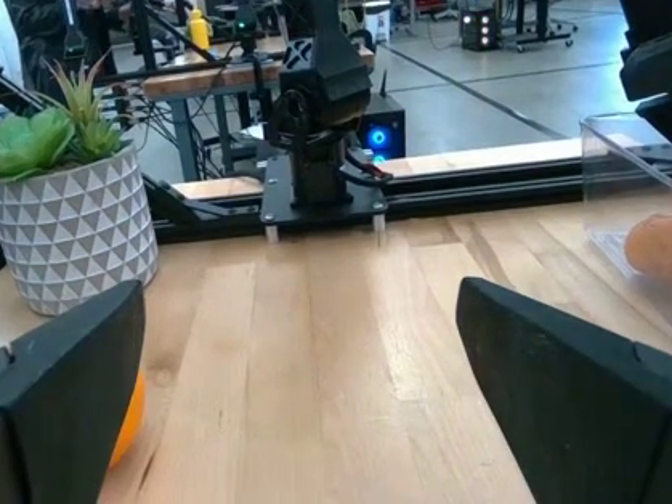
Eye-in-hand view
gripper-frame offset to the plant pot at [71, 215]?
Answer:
0.158m left, 0.090m down, 0.282m forward
